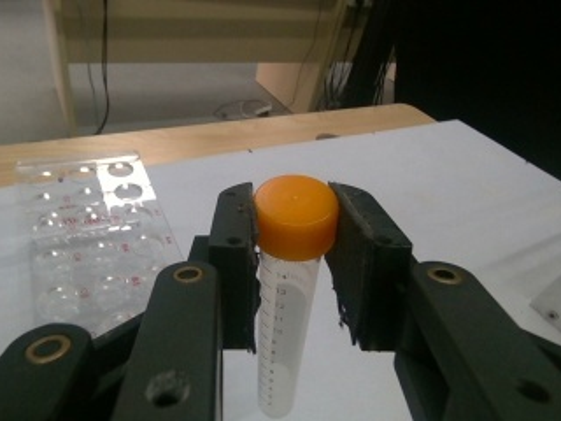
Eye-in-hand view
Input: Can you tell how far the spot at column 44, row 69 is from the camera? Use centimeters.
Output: 191.6
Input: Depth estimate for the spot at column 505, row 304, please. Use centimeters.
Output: 33.7
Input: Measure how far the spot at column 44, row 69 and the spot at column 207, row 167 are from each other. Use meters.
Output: 2.048
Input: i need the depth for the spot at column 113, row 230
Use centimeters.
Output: 20.8
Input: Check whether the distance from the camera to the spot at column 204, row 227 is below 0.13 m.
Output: no
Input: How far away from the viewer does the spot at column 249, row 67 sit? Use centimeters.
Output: 250.2
